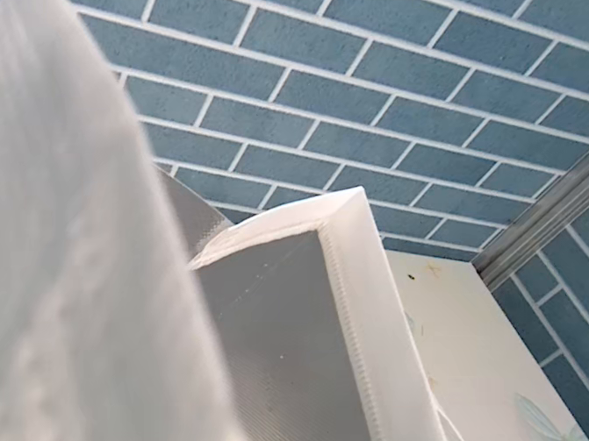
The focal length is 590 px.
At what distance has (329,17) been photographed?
62.0cm

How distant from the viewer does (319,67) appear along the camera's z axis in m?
0.650

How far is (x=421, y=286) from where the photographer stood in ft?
2.746

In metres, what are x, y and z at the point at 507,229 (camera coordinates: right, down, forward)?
(0.257, 0.022, 0.944)

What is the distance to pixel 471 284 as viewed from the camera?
2.944 ft

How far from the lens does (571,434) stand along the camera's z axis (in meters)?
0.781

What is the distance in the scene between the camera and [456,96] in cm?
74.6

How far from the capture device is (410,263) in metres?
0.859

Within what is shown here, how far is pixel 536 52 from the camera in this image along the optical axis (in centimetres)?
74.5

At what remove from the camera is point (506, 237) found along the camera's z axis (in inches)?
37.35

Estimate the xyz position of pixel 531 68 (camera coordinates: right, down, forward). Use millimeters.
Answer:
(216, -134, 761)
